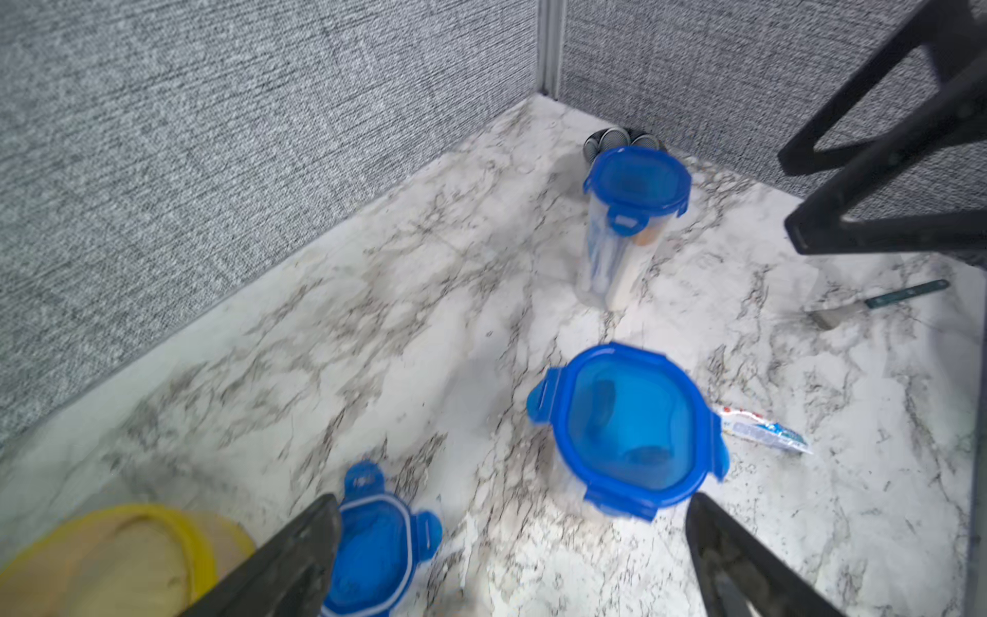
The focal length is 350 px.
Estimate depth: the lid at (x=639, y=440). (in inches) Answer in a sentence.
Looking through the camera, the lid at (x=639, y=440) is about 7 in away.
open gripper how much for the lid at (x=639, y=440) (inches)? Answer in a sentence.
The breadth of the lid at (x=639, y=440) is about 3 in.
